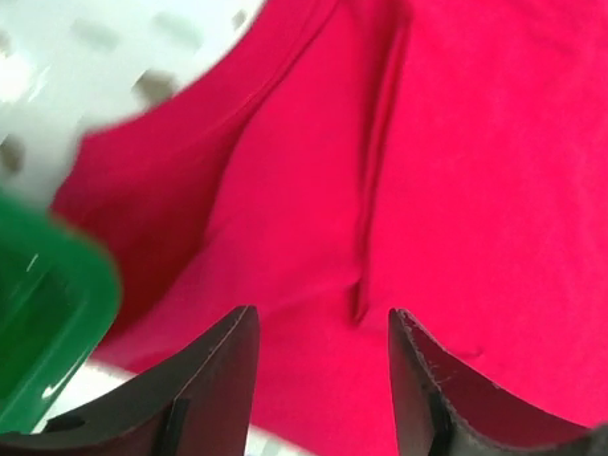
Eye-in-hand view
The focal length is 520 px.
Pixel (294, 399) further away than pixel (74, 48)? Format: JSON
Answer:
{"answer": true}
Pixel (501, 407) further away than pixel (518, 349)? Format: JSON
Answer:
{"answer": false}
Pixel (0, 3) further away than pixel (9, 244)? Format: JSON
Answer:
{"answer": true}
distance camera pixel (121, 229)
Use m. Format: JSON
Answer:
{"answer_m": 0.214}
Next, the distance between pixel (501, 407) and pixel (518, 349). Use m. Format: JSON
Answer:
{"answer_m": 0.289}
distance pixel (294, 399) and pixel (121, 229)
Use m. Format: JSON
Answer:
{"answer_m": 0.121}
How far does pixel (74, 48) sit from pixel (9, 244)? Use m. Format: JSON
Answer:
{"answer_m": 0.091}
